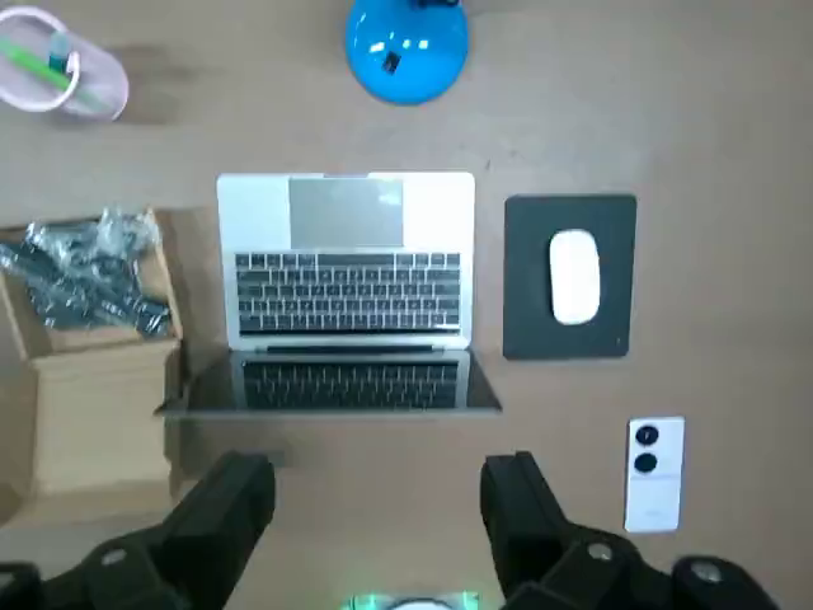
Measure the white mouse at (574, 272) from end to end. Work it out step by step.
Real size ≈ 11.4 cm
Edges: (572, 230), (578, 323)
Size in the image = √((578 − 572)² + (323 − 230)²) = 93 px
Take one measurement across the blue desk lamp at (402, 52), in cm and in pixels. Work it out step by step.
Real size ≈ 13.5 cm
Edges: (347, 52), (466, 52)
Size in the image = 466 − 347 = 119 px
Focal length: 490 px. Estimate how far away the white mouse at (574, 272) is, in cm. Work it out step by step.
Depth = focal length × real size / size in the image = 490 × 11.4 / 93 = 60.1 cm
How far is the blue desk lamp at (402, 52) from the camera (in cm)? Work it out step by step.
Depth = focal length × real size / size in the image = 490 × 13.5 / 119 = 55.6 cm
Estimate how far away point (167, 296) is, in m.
0.606
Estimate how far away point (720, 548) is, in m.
0.691
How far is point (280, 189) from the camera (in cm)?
58.5
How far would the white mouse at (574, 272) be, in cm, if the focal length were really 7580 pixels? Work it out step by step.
Depth = focal length × real size / size in the image = 7580 × 11.4 / 93 = 929.2 cm
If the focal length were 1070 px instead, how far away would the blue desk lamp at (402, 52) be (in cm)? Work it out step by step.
Depth = focal length × real size / size in the image = 1070 × 13.5 / 119 = 121.4 cm
